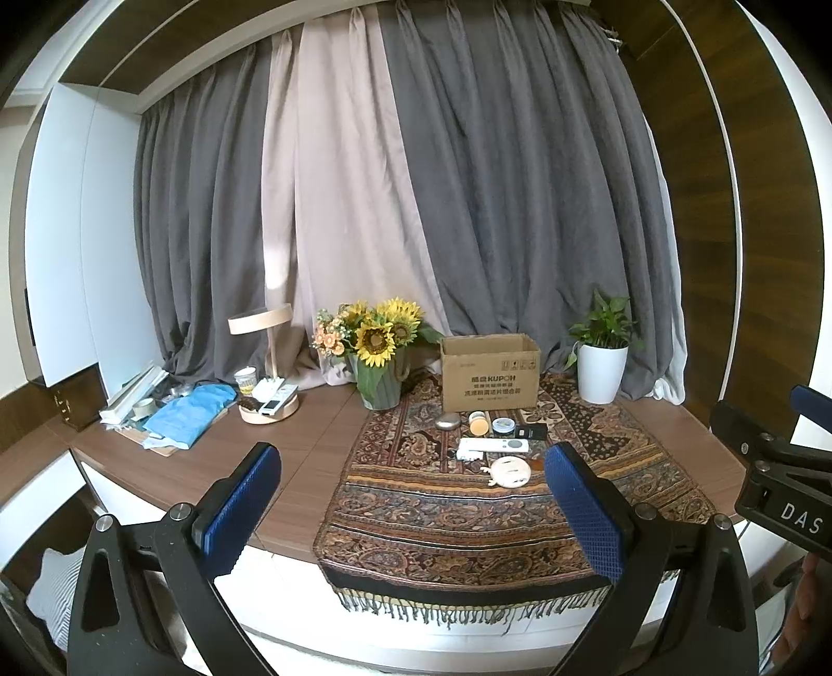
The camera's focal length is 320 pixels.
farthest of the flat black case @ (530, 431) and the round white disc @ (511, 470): flat black case
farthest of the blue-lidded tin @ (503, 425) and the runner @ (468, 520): blue-lidded tin
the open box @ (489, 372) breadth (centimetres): 23
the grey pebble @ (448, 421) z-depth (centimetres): 69
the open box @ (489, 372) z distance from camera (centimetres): 72
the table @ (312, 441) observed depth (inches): 27
